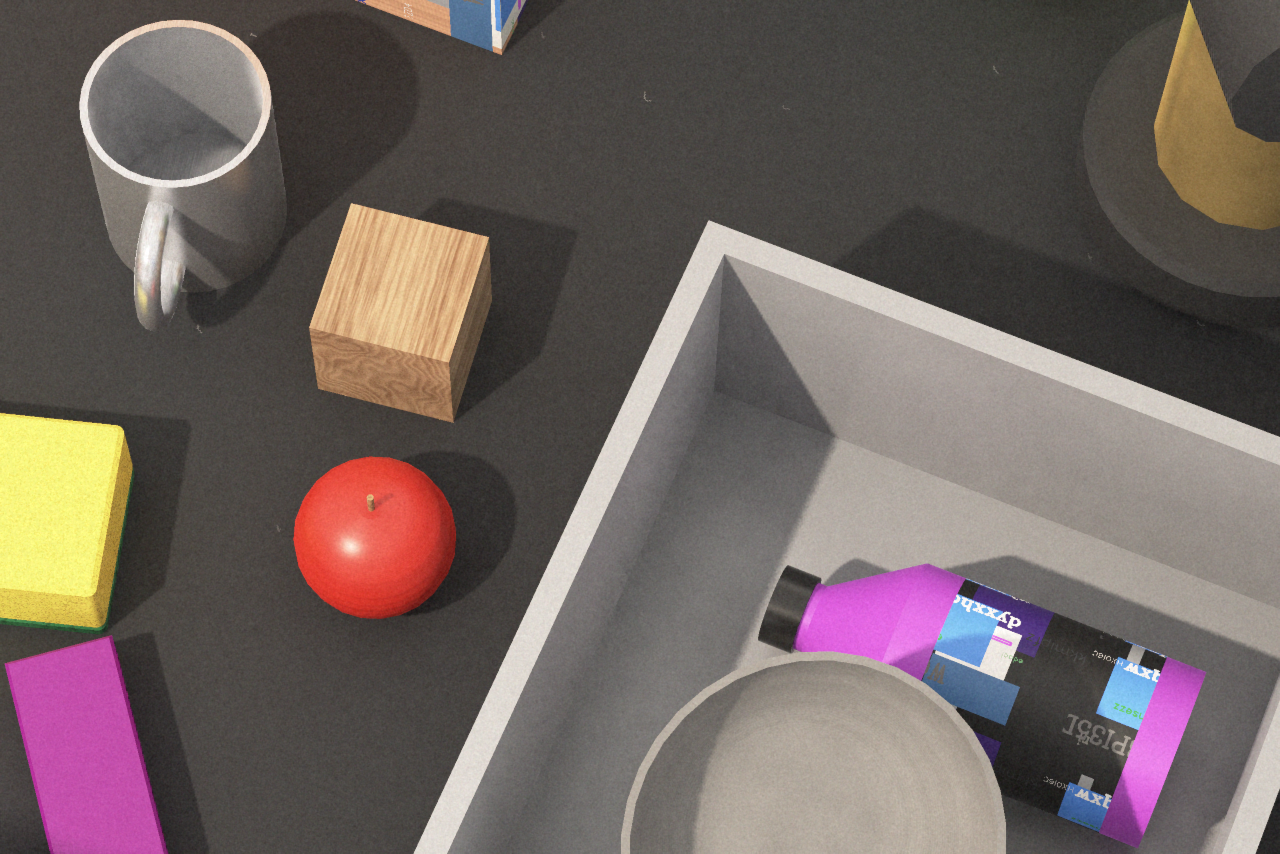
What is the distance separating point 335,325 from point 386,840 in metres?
0.193

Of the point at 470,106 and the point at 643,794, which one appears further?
the point at 470,106

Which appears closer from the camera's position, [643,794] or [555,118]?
[643,794]

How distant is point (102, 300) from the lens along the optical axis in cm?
152.3

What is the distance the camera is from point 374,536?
1425 millimetres

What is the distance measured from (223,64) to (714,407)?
230 millimetres

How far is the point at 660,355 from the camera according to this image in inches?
54.48

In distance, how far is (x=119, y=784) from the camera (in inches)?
55.72

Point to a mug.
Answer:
(182,131)

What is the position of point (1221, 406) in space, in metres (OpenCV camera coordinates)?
(0.225, -0.008, 1.511)

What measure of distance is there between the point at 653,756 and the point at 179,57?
37.0 centimetres

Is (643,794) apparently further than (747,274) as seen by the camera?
No

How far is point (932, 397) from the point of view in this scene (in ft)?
4.707

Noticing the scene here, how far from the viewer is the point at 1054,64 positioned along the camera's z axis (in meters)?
1.572

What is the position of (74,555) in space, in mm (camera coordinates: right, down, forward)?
(-208, 47, 1434)

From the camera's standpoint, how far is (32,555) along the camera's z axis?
1.434 metres

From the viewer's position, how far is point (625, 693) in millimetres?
1456

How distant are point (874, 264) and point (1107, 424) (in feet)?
0.555
